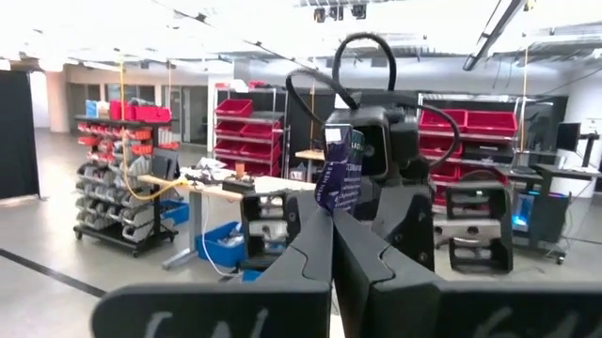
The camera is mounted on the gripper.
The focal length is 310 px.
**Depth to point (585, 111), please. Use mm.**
I'd estimate 3791 millimetres.

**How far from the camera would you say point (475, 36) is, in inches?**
I'd say 152.5 inches.

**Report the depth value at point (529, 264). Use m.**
3.043 metres from the camera.

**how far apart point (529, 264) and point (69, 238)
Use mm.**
roughly 4660 millimetres

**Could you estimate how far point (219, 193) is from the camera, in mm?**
I'd say 2210 millimetres.

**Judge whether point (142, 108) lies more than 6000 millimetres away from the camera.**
no

